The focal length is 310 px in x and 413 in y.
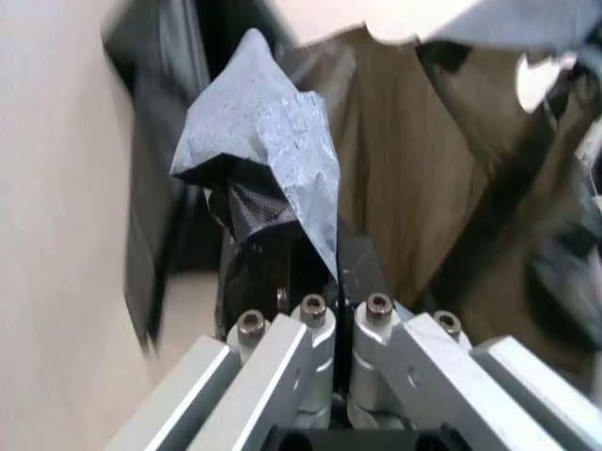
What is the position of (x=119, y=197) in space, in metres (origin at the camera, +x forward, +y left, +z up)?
(0.375, 0.222, 0.028)

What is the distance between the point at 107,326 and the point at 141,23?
1.026 ft

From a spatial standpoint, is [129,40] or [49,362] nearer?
[129,40]

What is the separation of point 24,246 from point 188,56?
9.77 inches

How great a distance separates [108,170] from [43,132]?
0.065 m

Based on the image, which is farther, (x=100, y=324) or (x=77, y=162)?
(x=100, y=324)

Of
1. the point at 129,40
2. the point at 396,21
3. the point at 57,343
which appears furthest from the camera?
the point at 396,21

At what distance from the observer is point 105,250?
0.389m

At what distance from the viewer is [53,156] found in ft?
1.050

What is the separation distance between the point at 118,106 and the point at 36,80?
69 mm

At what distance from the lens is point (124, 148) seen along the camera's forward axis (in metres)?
0.356

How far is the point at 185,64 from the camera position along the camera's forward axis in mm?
291

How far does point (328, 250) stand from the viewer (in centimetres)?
11.1

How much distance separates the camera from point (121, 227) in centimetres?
39.0

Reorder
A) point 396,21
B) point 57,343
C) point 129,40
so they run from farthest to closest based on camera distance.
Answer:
point 396,21
point 57,343
point 129,40

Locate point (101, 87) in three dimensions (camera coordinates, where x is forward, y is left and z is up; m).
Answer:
(0.321, 0.210, 0.112)

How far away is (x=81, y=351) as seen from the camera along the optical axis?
42.1 centimetres

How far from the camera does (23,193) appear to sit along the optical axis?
0.318 metres

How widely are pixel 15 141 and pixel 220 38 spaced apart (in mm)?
216

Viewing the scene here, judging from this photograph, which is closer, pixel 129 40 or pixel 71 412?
pixel 129 40

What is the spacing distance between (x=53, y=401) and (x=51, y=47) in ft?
1.176

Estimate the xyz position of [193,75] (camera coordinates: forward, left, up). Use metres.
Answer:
(0.293, 0.102, 0.110)

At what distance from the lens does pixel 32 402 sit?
0.408 metres
